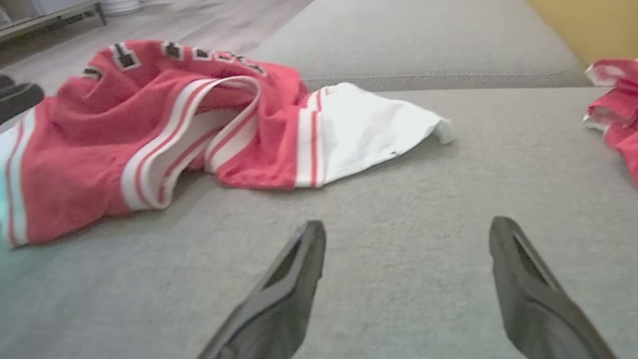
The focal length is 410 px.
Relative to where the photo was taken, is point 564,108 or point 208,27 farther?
point 208,27

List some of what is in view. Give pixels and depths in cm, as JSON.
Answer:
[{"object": "garment", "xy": [175, 115], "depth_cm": 29.0}]

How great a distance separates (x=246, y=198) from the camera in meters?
0.273

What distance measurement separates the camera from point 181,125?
28.8 cm

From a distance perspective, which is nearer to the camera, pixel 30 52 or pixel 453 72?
pixel 453 72

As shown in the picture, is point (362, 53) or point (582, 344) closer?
point (582, 344)

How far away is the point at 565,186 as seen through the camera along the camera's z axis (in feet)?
0.774

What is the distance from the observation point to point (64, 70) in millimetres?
2148

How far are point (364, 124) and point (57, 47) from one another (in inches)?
107.95

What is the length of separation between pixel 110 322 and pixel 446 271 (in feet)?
0.537

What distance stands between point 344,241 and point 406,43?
1.590 ft

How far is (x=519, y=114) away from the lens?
13.05 inches

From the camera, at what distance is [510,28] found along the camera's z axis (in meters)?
0.653

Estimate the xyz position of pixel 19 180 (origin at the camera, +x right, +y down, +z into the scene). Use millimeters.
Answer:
(-175, 1, 276)

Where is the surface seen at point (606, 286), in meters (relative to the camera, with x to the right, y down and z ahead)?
(0.137, 0.051, 0.173)

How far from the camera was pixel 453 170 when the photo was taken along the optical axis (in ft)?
0.876

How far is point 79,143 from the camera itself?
0.294 metres

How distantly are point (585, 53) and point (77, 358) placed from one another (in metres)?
0.773
